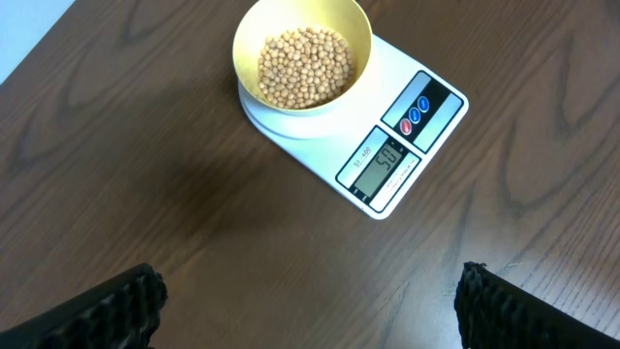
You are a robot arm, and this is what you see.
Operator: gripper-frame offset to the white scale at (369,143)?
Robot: 0.056m to the right, then 0.035m down, then 0.215m forward
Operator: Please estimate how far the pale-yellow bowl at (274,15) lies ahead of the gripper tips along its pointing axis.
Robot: Around 0.255m
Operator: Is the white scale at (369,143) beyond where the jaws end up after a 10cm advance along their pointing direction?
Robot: Yep
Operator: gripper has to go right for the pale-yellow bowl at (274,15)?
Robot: Nope
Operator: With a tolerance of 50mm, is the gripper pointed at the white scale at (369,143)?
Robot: Nope
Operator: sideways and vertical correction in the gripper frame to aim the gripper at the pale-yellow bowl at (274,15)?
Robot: 0.035m to the left, then 0.076m up
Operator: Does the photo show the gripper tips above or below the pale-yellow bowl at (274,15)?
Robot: Below
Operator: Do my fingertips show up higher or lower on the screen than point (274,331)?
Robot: Higher
